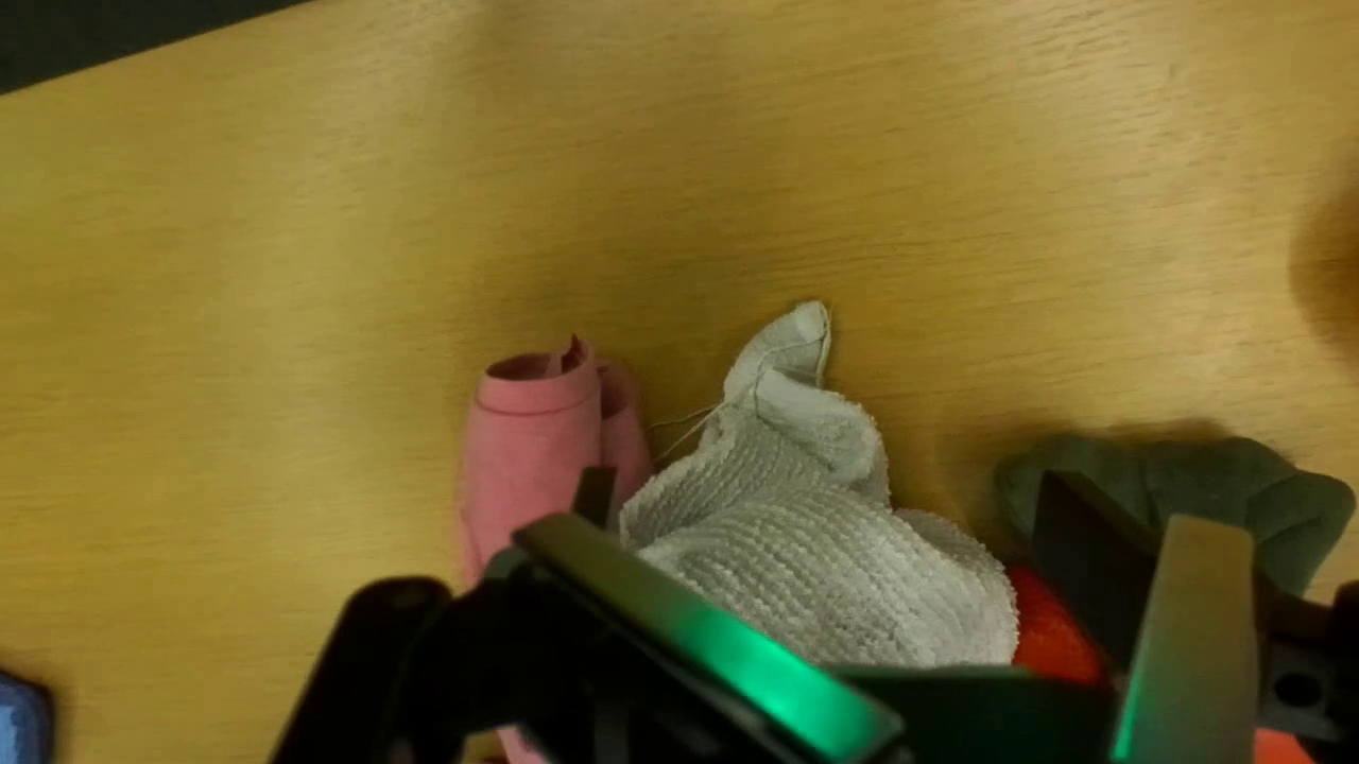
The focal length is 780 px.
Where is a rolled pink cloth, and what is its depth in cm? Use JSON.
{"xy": [532, 446], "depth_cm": 26.8}
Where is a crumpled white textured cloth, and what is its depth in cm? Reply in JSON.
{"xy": [816, 553], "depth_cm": 22.3}
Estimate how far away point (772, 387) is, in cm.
29.3
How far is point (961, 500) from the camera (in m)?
0.312
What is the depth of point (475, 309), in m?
0.335
